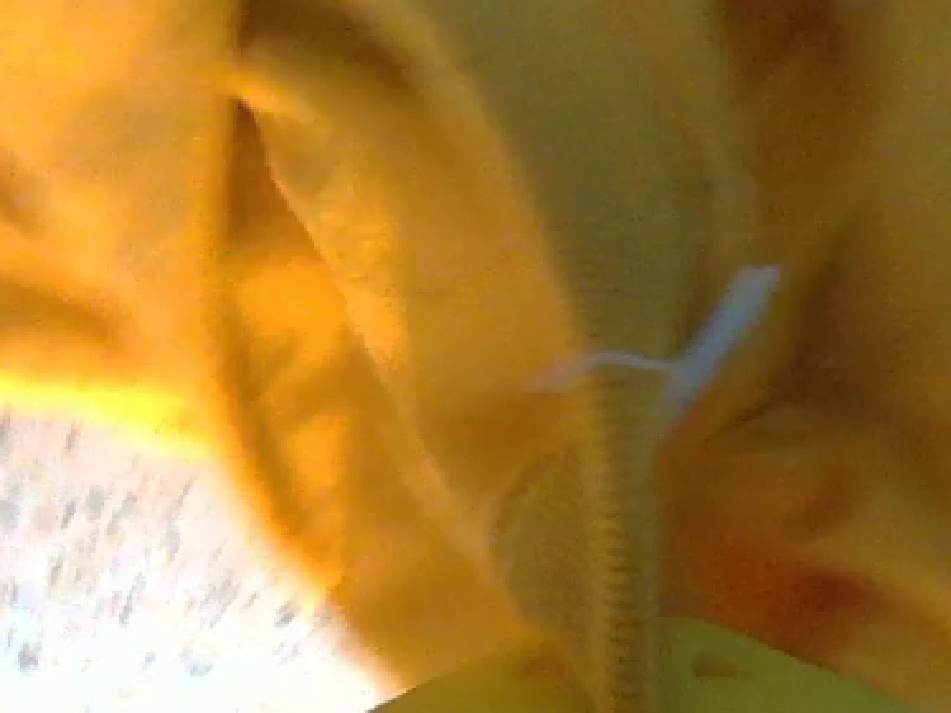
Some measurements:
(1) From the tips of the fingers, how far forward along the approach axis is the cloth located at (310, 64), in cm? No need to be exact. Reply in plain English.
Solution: 7 centimeters forward.
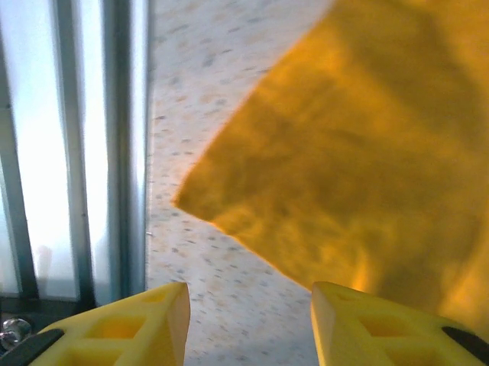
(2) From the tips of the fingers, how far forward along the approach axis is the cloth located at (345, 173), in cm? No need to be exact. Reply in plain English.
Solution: 5 centimeters forward.
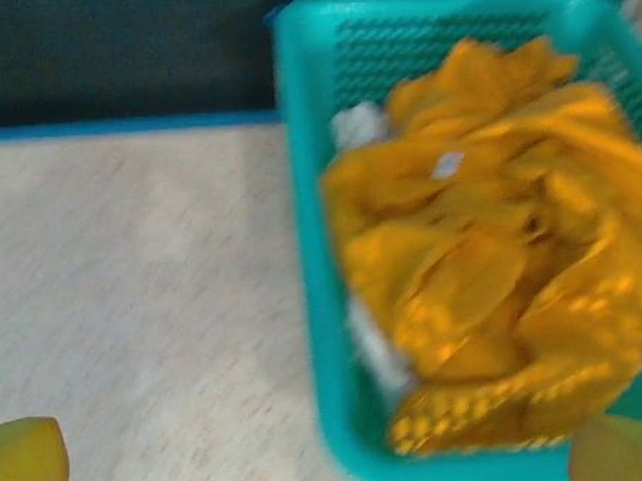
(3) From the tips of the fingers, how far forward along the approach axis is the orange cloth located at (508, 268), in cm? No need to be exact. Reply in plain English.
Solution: 21 centimeters forward.
